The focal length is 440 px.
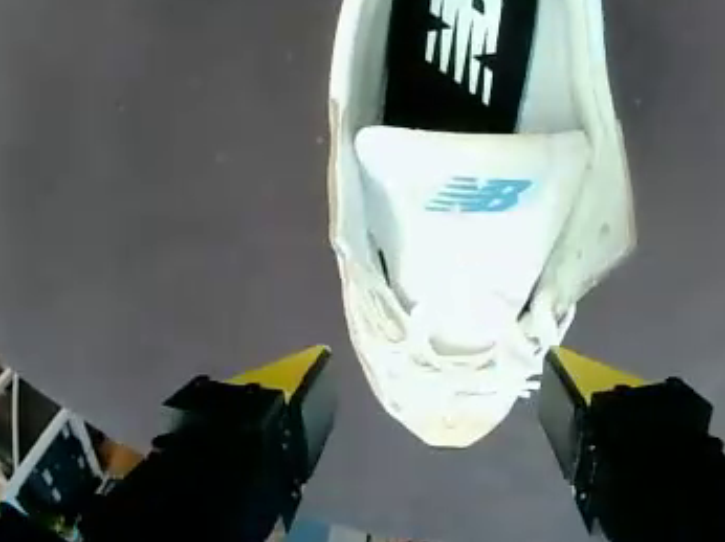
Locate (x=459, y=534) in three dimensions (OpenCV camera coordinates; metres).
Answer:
(0.088, 0.288, 0.406)

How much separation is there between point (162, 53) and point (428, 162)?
19.1 cm

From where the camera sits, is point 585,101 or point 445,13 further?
point 445,13

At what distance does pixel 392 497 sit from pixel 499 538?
14.8cm

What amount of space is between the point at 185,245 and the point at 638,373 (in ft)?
1.069

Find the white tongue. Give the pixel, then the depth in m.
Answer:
[462,189], 0.116 m

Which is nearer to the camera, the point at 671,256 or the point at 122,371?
the point at 671,256

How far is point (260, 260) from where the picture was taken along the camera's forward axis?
266 mm

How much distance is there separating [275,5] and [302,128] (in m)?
0.067

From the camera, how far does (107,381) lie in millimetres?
367

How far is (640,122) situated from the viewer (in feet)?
0.624

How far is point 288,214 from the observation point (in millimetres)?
248

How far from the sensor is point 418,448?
333 mm

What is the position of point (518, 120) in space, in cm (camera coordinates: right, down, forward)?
(6.2, -6.0, 16.1)

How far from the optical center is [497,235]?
0.404 feet

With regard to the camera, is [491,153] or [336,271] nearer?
[491,153]

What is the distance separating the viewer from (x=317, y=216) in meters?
0.245

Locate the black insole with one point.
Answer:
(462, 32)

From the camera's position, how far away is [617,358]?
0.879 feet
